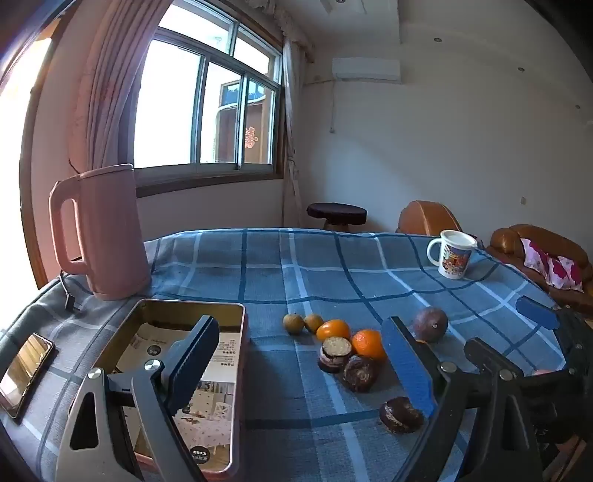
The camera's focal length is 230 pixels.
Say the depth of pixel <394, 81>. Reply in plain English. Depth: 1.84 meters.
Estimate the camera's range to pixel <377, 124>. Reply in plain English. It's 2.13 meters away.
Give me the range from the camera to pixel <291, 158>. Reply in plain English. Close to 2.38 meters.
Between pixel <456, 214> and pixel <302, 350>, which is nearer the lens? Reply in plain English. Pixel <302, 350> is nearer the lens.
Pick the farther one: pixel <192, 208> or pixel <319, 62>. Reply in plain English. Pixel <319, 62> is the more distant one.
Pixel <302, 350> to pixel <291, 158>, how far? Reply in plain English. About 2.43 meters.
